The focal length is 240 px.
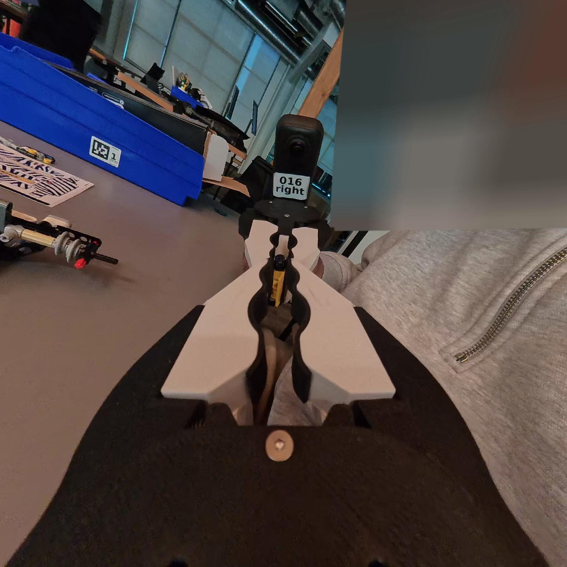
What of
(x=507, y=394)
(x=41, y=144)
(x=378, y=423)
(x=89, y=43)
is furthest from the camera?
(x=89, y=43)

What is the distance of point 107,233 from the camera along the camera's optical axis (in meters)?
0.273

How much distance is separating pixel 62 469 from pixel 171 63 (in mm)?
6997

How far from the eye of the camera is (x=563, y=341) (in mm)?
127

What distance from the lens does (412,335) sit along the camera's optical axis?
0.209 m

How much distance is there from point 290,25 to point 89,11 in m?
3.698

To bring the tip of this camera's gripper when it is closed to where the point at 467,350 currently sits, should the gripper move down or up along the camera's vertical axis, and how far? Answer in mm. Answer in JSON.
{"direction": "down", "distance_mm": 63}

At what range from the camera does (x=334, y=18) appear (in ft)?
10.152

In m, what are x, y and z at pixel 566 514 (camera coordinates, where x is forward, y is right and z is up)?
(0.100, 0.119, -0.097)

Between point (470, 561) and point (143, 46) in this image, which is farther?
point (143, 46)

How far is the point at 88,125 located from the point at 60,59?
0.680 feet

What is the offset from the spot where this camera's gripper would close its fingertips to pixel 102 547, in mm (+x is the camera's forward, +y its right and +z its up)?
(-115, -29, -56)

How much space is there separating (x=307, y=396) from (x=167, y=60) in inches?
277.87

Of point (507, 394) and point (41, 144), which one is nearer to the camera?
point (507, 394)

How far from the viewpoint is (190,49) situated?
487.0cm

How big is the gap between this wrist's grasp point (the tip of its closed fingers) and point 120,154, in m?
0.407

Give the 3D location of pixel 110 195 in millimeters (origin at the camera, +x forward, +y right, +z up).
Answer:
(345, -250, 127)

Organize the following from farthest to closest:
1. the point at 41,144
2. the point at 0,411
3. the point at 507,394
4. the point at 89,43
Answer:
the point at 89,43, the point at 41,144, the point at 507,394, the point at 0,411

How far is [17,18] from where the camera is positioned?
173.5 centimetres

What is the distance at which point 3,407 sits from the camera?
0.392 feet

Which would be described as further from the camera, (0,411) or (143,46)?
(143,46)

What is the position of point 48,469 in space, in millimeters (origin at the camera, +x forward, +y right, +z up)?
(112, -110, -87)

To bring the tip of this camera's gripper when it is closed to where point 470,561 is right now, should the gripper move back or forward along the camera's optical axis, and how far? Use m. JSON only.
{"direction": "back", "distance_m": 0.116}

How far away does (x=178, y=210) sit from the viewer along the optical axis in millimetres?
435

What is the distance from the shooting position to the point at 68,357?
15.3 centimetres

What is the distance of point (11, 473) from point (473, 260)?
1.022 feet

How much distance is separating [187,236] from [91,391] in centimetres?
27.2
